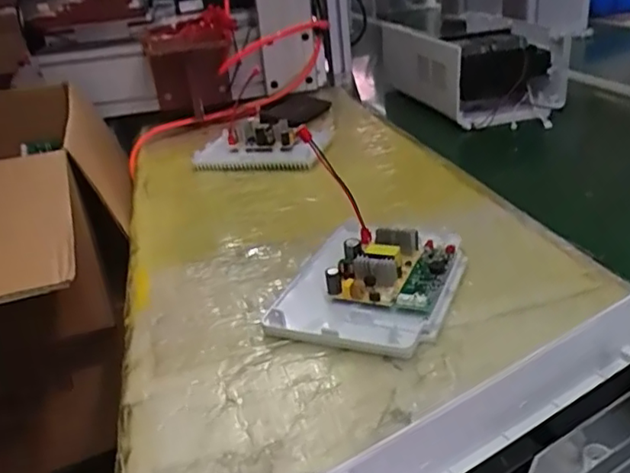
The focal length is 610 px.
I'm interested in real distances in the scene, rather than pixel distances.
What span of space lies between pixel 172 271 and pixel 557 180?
88.9 cm

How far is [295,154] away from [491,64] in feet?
1.431

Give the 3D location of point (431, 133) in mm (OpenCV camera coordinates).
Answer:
(212, -187, 1104)

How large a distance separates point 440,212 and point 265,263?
0.223 meters

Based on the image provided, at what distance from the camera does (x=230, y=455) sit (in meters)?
0.392

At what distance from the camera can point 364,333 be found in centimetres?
47.6

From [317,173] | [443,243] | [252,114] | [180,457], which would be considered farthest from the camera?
[252,114]

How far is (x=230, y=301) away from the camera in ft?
1.854

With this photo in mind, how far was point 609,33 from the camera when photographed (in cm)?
173.5

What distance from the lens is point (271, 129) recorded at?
92.6cm

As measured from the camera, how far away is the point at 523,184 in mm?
1213

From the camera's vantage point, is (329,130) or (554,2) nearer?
(329,130)

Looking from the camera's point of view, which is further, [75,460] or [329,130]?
[329,130]

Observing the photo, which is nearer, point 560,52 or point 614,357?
point 614,357

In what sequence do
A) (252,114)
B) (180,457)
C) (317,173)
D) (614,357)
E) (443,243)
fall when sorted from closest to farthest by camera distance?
(614,357) → (180,457) → (443,243) → (317,173) → (252,114)

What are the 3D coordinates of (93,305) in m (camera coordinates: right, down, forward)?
(-0.282, 0.088, 0.770)

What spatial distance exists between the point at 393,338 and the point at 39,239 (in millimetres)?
391

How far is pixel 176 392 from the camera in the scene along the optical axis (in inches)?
17.83

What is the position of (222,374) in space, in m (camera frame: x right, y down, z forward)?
(-0.071, 0.106, 0.465)

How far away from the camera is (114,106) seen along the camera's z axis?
1.162 m

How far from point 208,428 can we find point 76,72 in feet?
3.045

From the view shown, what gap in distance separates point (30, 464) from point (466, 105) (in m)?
0.937

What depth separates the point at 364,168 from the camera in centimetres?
83.8
